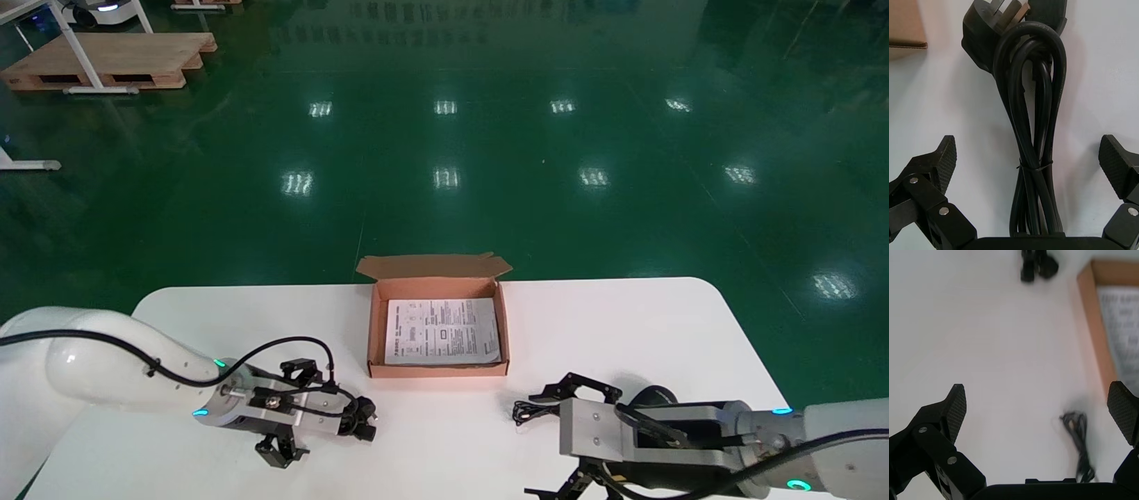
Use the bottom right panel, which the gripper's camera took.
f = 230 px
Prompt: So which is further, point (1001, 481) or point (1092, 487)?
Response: point (1001, 481)

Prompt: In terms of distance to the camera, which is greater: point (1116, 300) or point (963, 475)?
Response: point (1116, 300)

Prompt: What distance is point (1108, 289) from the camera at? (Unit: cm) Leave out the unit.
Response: 44.8

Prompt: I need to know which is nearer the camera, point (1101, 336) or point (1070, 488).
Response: point (1070, 488)

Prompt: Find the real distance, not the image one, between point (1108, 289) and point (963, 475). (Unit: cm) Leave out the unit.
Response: 47.3

